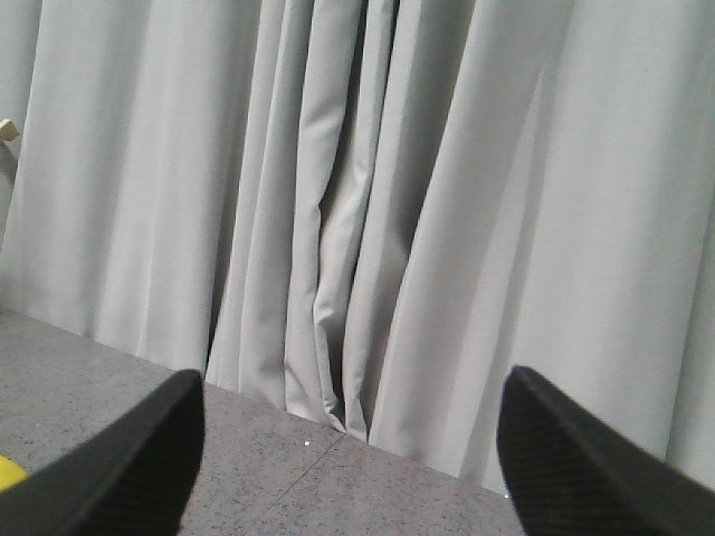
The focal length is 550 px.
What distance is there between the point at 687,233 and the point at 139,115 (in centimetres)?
66.9

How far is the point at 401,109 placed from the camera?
0.562m

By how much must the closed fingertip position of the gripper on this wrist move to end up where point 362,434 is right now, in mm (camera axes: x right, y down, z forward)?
(0, 174, 512)

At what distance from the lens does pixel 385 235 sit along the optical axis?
582 millimetres

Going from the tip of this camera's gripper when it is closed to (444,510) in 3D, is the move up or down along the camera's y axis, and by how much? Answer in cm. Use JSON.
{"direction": "down", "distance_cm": 21.1}

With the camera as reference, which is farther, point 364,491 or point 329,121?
point 329,121

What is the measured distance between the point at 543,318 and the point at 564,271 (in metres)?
0.054

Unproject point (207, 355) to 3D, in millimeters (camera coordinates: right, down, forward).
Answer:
(-202, 131, 718)

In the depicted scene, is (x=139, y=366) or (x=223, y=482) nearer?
(x=223, y=482)

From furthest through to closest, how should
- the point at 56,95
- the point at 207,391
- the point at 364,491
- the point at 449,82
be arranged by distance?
the point at 56,95, the point at 207,391, the point at 449,82, the point at 364,491

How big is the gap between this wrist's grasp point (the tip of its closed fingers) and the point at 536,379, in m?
0.036

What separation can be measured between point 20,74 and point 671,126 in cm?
81.9

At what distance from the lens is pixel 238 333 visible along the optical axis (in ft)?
2.220

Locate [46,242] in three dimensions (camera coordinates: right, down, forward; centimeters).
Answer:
(-44.6, -1.8, 78.1)

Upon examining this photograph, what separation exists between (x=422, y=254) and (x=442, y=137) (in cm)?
12.1

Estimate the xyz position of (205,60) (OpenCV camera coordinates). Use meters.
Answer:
(-0.187, -0.233, 0.658)

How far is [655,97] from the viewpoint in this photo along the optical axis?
0.483 m

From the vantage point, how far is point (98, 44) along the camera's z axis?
721 mm

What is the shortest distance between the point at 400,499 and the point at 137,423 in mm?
493

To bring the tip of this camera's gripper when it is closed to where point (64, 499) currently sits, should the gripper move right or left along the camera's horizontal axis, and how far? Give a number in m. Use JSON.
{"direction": "left", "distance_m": 0.037}

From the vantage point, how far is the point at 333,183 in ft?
2.006

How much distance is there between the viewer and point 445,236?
571 millimetres

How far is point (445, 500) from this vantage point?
54.0cm

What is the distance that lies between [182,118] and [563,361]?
51.6 centimetres

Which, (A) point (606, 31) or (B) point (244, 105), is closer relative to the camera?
(A) point (606, 31)

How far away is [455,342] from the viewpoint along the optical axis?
23.65 inches

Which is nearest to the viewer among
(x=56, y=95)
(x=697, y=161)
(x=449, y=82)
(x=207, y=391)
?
(x=697, y=161)
